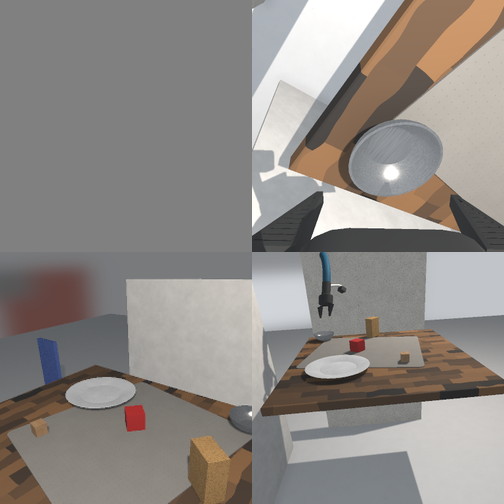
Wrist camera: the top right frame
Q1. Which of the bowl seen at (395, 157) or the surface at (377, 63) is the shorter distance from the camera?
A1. the surface at (377, 63)

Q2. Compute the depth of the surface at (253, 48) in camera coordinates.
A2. approx. 910 mm

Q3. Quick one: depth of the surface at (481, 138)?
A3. approx. 320 mm

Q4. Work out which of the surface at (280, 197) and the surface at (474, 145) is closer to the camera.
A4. the surface at (474, 145)

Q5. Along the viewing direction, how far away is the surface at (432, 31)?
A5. approx. 230 mm

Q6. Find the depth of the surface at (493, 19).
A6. approx. 234 mm

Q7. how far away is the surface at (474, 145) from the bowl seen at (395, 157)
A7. approx. 115 mm

